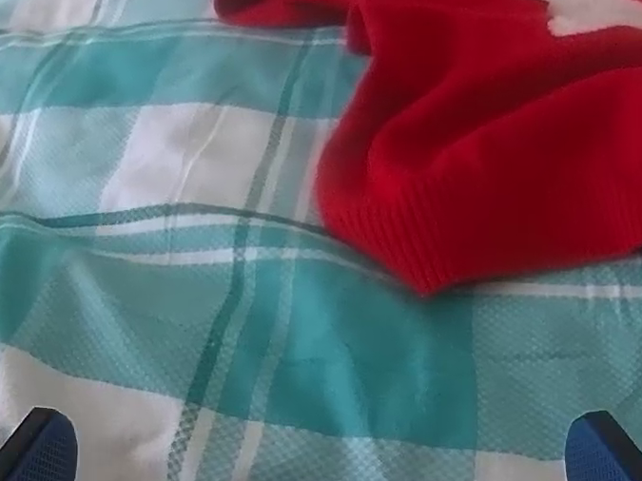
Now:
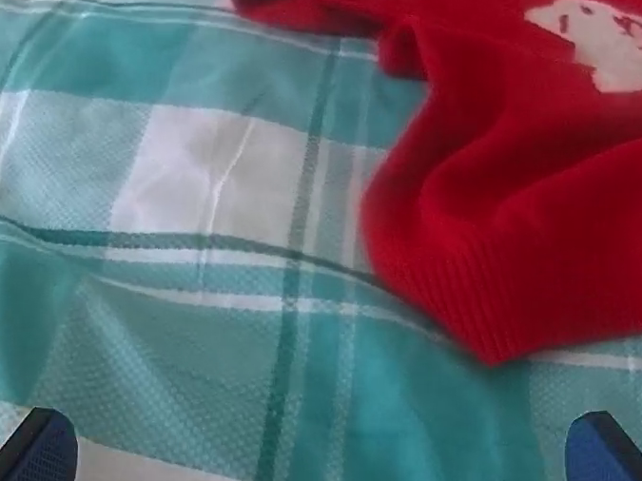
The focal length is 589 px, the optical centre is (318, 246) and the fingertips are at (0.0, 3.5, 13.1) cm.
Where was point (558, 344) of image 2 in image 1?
[503, 275]
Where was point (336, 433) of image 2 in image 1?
[269, 361]
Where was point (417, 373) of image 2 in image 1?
[348, 305]
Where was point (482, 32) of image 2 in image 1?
[448, 4]
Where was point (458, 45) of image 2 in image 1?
[407, 15]
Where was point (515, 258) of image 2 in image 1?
[450, 195]
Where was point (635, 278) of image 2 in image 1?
[591, 208]
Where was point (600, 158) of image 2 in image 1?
[550, 98]
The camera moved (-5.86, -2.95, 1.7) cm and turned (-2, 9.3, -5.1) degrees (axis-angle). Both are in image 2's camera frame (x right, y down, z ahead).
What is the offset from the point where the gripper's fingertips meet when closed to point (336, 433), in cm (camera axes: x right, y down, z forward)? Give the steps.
Same point in image 1: (269, 361)
Lens distortion: small
With the camera's turn undone = (269, 361) rotated by (2, -9.3, 5.1) degrees = (162, 334)
Disparity in x = 162 - 336 = -174 px
Pixels from centre = 162 - 318 = -156 px
Depth = (focal length · move right - pixels from centre · move ahead) / disparity = (589 · (-5.86) - (-156) · 1.7) / (-174) = (-3451.54 - (-265.2)) / (-174) = -3186.34 / (-174) = 18.3 cm
Right of the camera ≈ 0.6 cm
Down from the camera ≈ 6.1 cm
Offset = (right, down, depth) - fingertips = (0.6, 6.1, 18.3) - (0.0, 3.5, 13.1) = (0.6, 2.6, 5.2) cm
Between the fingers? no
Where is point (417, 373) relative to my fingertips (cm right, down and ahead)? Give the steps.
Same point in image 1: (348, 305)
Lens distortion: small
With the camera's turn undone = (348, 305) rotated by (2, -9.3, 5.1) degrees = (248, 283)
Disparity in x = 248 - 417 = -169 px
Pixels from centre = 248 - 318 = -70 px
Depth = (focal length · move right - pixels from centre · move ahead) / disparity = (589 · (-5.86) - (-70) · 1.7) / (-169) = (-3451.54 - (-119)) / (-169) = -3332.54 / (-169) = 19.7 cm
Right of the camera ≈ 3.4 cm
Down from the camera ≈ 4.4 cm
Offset = (right, down, depth) - fingertips = (3.4, 4.4, 19.7) - (0.0, 3.5, 13.1) = (3.4, 0.9, 6.6) cm
Between the fingers? no
